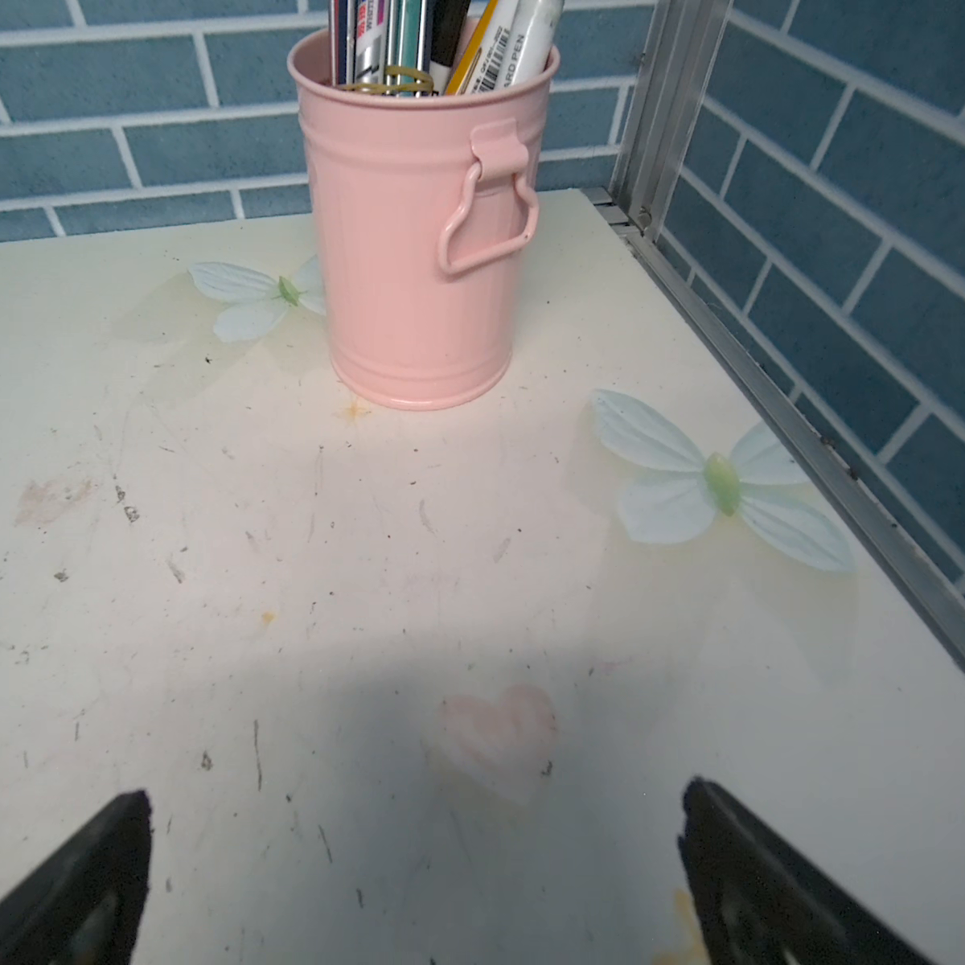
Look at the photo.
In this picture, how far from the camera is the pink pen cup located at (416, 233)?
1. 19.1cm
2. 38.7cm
1.
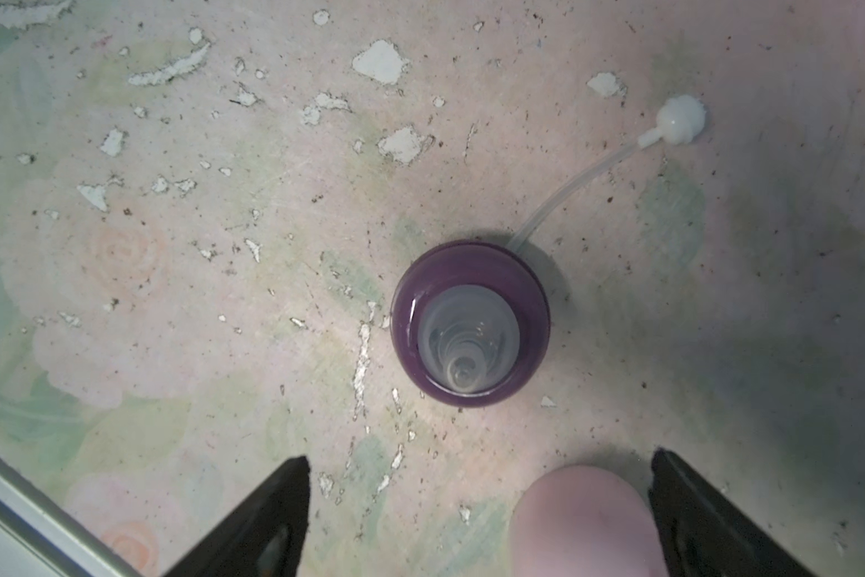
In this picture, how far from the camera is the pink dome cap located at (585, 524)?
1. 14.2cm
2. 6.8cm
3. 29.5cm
1.
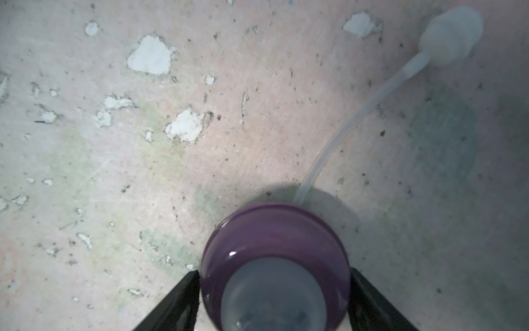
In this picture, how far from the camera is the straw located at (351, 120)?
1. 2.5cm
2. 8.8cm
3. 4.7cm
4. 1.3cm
2.
